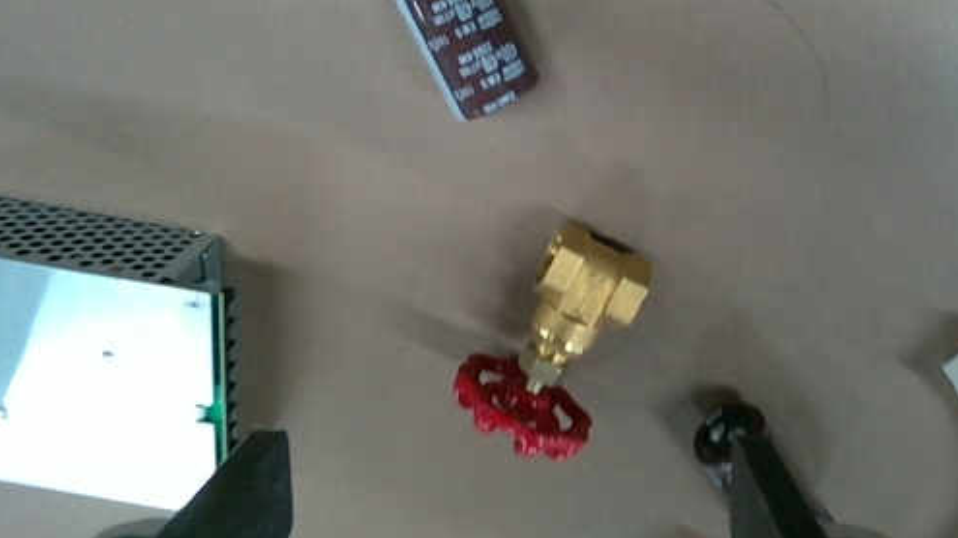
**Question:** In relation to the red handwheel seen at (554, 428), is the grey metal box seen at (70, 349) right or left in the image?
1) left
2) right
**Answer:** 1) left

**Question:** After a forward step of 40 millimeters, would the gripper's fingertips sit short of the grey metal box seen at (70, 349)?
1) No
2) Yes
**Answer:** 2) Yes

